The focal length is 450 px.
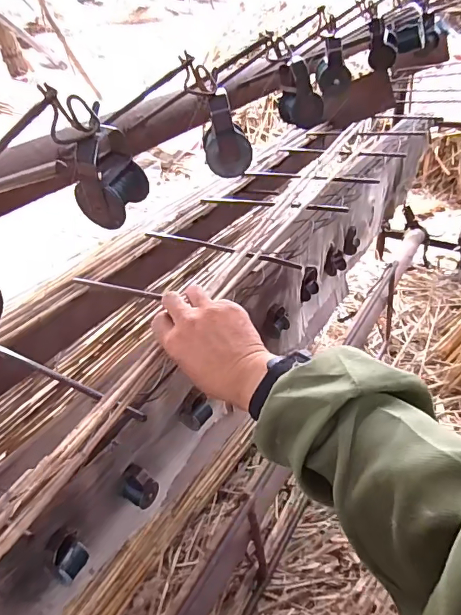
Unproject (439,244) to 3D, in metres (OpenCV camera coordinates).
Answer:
(0.913, -0.275, 1.953)

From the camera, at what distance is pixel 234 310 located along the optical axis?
0.41 m

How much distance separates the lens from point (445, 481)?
0.805 ft

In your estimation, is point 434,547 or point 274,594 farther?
point 274,594

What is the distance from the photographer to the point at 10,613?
0.60m

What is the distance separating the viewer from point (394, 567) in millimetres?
281

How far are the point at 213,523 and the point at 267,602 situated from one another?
21.5cm

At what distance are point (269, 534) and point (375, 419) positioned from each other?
0.99 meters

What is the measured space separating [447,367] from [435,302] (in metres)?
0.36

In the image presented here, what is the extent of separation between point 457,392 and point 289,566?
0.83m

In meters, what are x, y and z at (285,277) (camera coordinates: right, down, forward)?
(0.126, -0.068, 1.025)

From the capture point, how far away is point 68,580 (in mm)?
641

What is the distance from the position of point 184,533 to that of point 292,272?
737 millimetres

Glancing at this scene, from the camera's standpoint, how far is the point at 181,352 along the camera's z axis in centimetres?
39.3

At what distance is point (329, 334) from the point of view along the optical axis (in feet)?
6.20

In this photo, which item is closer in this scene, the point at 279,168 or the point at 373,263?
the point at 279,168

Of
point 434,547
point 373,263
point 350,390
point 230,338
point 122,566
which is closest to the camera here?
point 434,547

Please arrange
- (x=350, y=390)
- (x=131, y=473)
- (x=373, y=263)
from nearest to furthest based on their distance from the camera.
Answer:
(x=350, y=390) → (x=131, y=473) → (x=373, y=263)

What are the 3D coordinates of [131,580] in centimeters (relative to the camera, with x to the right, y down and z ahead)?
(-23.4, 64.4, 105.6)

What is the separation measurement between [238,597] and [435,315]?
1304 mm

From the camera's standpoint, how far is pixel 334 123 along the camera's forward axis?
1226mm

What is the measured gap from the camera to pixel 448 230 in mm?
2569

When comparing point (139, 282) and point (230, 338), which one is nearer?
point (230, 338)
